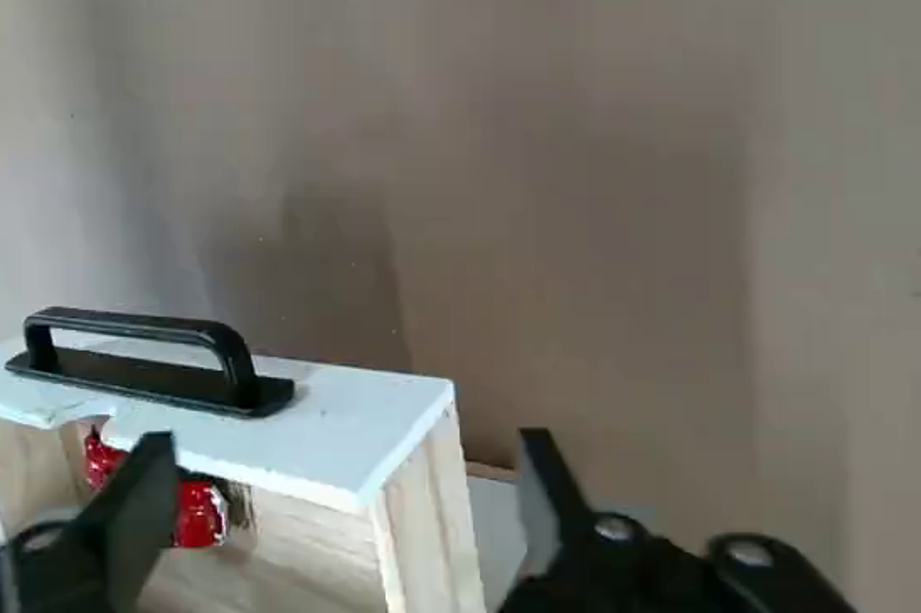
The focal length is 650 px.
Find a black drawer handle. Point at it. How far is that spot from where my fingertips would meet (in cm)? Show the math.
Where the fingertips would meet: pixel (352, 440), depth ≈ 15.6 cm
Black drawer handle: pixel (234, 389), depth ≈ 28.0 cm
Ahead = object depth − fingertip depth = 28.0 − 15.6 = 12.4 cm
Right of the fingertips ≈ -5.7 cm
Down from the fingertips ≈ 2.2 cm
Distance = √(ahead² + right² + down²) = √(12.4² + (-5.7)² + 2.2²) = 13.8 cm
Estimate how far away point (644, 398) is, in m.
0.36
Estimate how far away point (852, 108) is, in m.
0.27
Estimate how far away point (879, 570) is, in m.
0.32
